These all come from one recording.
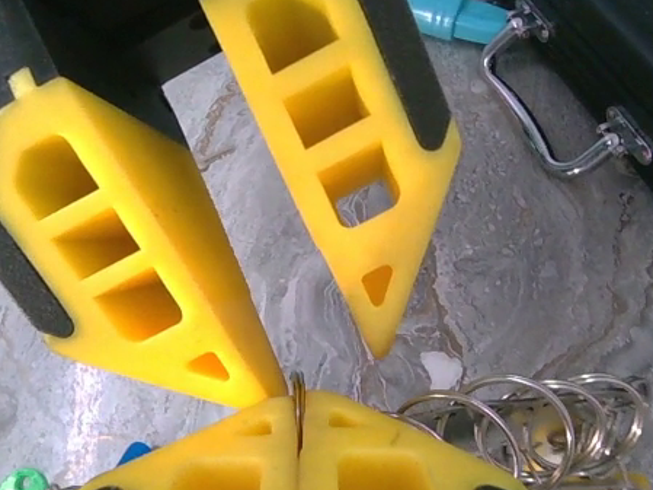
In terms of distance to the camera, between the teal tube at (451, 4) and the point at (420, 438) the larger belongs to the teal tube at (451, 4).
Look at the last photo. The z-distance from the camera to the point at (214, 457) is 73 millimeters.
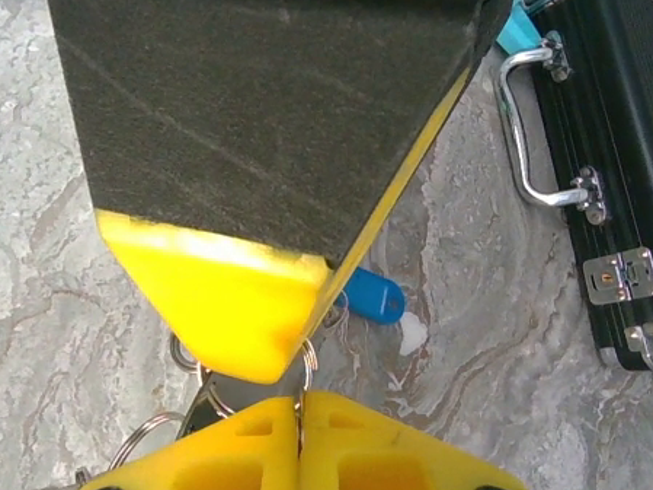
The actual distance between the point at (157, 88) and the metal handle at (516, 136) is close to 320 millimeters.
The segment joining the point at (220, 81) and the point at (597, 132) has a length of 334 millimeters.
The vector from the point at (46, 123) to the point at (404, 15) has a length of 192 millimeters.
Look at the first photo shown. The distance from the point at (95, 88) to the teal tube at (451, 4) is 306 millimeters.
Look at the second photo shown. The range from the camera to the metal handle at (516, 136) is 356 millimeters.
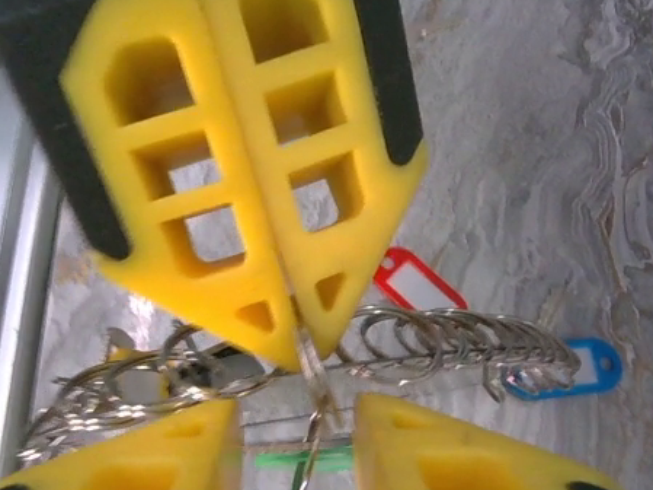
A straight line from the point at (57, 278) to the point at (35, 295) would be 13 millimeters long.
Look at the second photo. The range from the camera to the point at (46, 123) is 213 millimeters.
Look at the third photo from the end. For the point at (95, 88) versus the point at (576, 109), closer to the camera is the point at (95, 88).
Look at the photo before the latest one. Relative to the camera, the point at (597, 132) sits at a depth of 350 millimeters.
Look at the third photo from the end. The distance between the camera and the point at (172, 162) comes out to 114 millimeters.
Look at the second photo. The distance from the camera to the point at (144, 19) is 71 millimeters.
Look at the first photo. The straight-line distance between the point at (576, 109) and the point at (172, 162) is 290 millimeters.
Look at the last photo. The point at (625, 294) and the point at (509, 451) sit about 209 millimeters from each other.
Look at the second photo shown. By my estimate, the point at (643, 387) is 373 millimeters from the camera.
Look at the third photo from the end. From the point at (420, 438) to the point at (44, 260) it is 60 millimeters.
